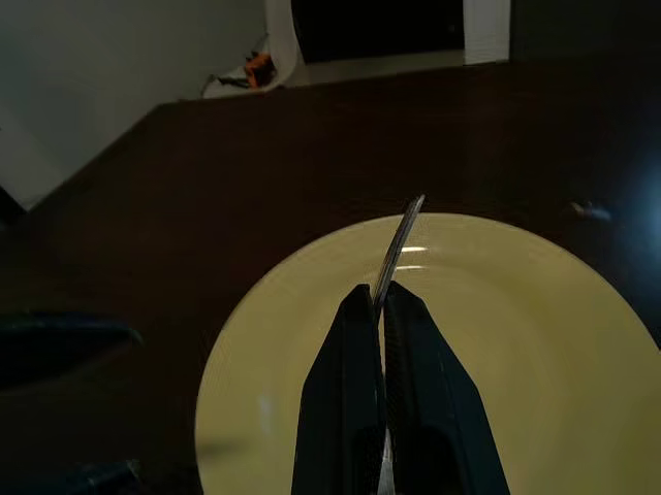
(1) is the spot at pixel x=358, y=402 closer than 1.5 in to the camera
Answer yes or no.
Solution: No.
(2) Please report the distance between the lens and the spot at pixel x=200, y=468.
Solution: About 180 mm.
